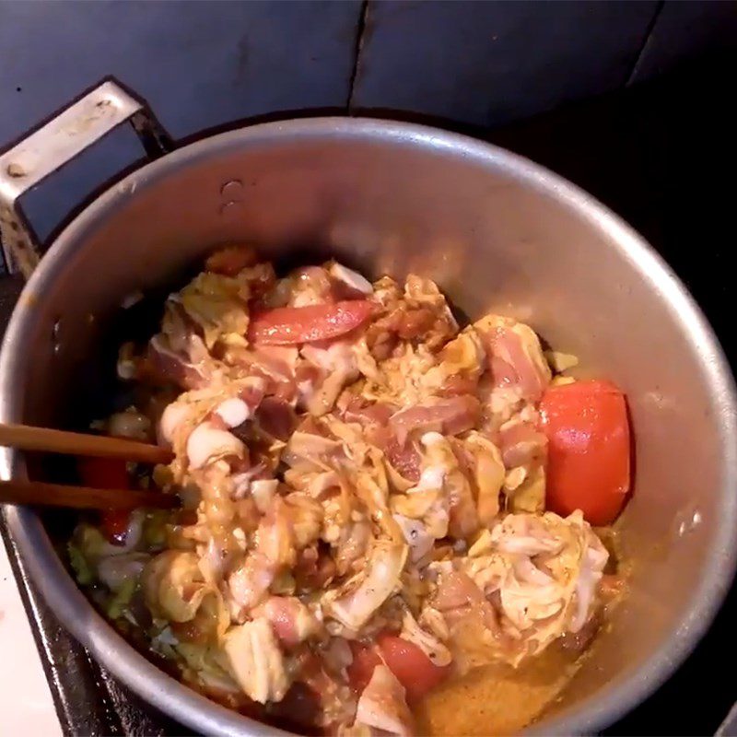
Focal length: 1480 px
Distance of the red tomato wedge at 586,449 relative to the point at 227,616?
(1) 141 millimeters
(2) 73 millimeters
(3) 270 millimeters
1
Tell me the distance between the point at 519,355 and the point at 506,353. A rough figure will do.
5 millimeters.
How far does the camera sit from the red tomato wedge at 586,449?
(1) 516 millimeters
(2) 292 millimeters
1
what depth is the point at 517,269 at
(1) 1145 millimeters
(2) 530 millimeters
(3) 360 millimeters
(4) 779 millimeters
2
